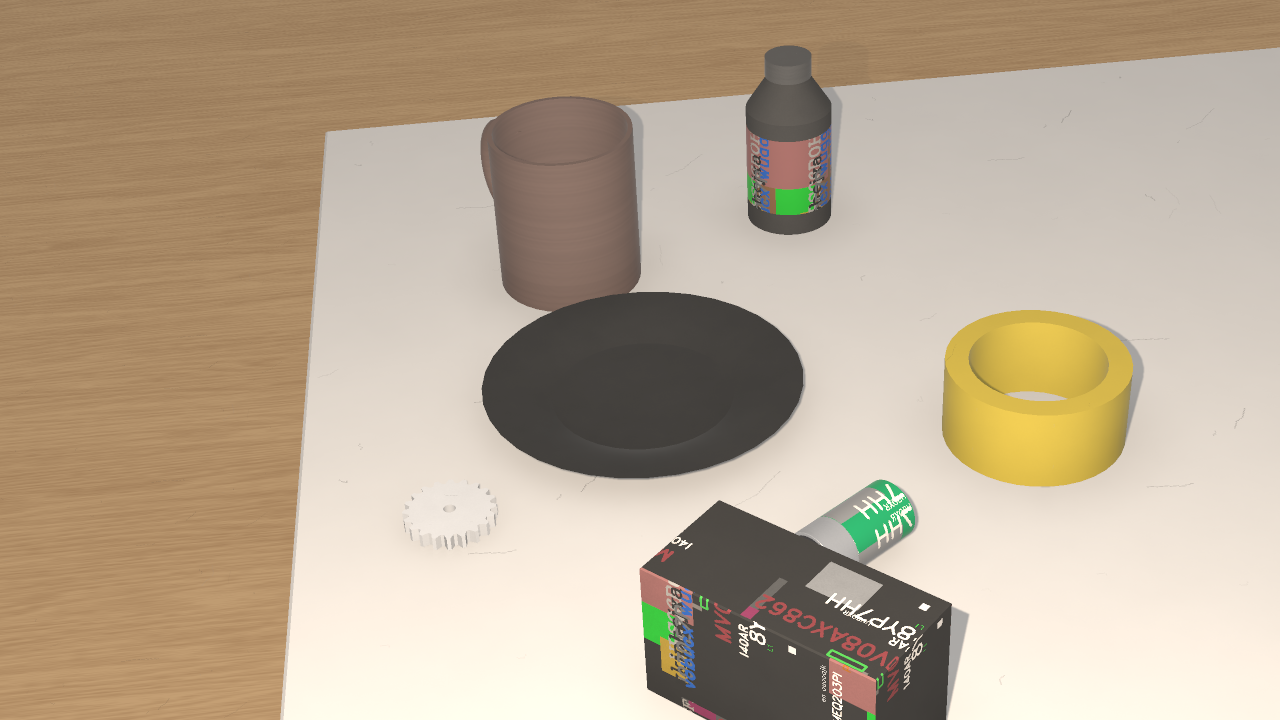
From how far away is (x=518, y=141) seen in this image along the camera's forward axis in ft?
4.182

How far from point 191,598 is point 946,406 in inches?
54.04

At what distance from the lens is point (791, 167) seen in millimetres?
1293

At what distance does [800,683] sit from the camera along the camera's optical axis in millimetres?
899

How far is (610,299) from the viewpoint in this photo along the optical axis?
48.85 inches

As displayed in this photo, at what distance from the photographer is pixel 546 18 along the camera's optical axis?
3506 millimetres

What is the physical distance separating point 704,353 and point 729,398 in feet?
0.159

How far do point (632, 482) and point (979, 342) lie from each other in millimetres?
210

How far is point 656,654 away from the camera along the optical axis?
0.959 meters

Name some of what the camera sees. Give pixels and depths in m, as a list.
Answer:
- box [787, 629]: 0.894 m

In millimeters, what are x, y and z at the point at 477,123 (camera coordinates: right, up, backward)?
(-119, 173, -1472)

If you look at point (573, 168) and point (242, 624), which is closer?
point (573, 168)

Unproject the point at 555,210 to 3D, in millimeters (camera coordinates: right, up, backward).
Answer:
(-51, 90, -1217)

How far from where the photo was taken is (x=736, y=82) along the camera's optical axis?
3269 millimetres

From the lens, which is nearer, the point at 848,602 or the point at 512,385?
the point at 848,602

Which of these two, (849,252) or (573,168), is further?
(849,252)

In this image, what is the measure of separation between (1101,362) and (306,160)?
2.173m

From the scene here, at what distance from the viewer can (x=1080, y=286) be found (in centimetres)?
125.3
